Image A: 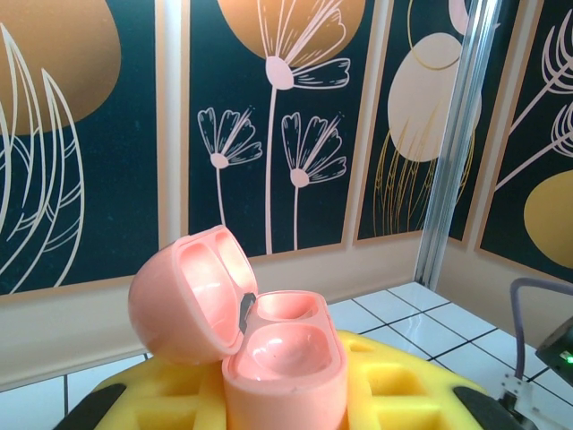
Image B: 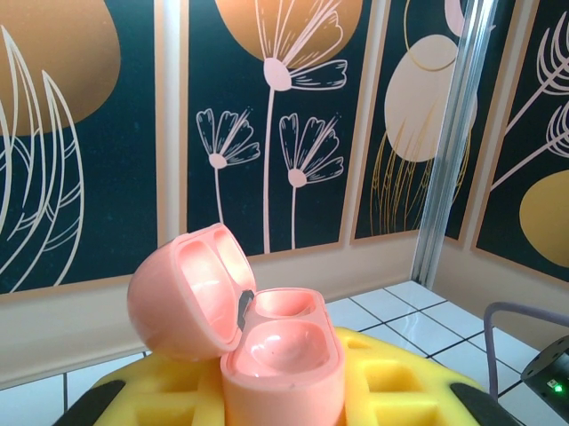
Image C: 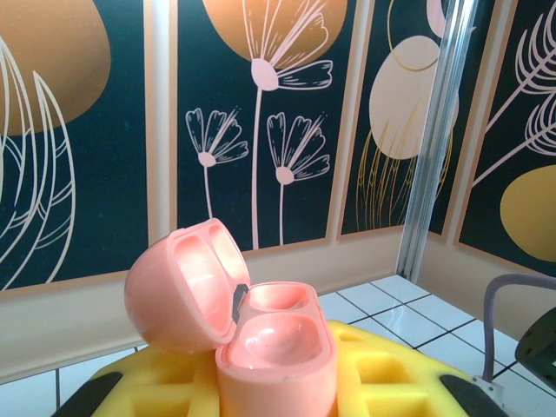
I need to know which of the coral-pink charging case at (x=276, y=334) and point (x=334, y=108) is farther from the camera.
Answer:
The farther one is point (x=334, y=108).
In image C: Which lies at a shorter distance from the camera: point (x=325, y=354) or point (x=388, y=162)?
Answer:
Point (x=325, y=354) is closer.
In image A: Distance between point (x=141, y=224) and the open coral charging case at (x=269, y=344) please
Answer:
Around 46.7 cm.
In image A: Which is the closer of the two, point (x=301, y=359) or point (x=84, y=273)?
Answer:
Point (x=301, y=359) is closer to the camera.
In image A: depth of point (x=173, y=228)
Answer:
Depth: 52.0 cm.
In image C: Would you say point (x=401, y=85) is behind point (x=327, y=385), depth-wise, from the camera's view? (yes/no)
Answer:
yes
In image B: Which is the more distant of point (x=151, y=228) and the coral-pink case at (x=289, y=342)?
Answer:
Point (x=151, y=228), it's more distant.
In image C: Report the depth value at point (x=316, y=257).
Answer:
The camera is 71.4 cm from point (x=316, y=257).
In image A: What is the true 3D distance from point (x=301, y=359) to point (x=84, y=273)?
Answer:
They're about 49.1 cm apart.
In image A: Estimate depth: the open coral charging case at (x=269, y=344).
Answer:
I'd estimate 7.1 cm.
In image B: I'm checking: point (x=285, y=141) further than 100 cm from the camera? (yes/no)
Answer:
no
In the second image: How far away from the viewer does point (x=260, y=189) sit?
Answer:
It's about 58.0 cm away.
